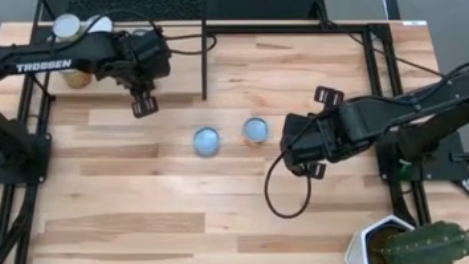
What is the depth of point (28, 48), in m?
0.71
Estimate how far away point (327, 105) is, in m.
0.83
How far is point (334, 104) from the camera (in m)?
0.83
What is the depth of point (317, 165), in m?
0.83
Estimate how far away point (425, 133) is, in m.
0.86
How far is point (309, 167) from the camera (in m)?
0.83
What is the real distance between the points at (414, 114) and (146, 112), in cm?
52.3
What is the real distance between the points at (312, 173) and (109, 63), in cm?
44.5
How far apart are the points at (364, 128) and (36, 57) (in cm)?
54.6
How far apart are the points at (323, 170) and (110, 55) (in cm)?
46.9
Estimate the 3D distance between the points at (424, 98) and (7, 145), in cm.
79.7
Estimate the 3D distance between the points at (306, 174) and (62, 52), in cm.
51.3
